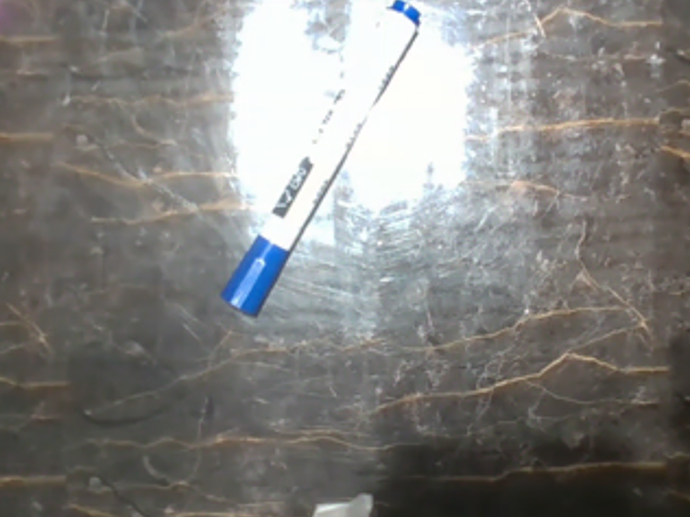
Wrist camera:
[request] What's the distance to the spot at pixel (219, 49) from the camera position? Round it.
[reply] 42cm
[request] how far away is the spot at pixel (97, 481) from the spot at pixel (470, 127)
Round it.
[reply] 22cm
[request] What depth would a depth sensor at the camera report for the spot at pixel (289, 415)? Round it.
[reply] 42cm
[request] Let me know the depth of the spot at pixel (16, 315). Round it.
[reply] 42cm
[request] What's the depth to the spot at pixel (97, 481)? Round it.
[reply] 42cm
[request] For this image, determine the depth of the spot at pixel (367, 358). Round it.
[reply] 42cm
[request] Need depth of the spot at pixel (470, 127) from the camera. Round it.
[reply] 42cm
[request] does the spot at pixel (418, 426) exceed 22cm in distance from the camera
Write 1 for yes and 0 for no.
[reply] 1
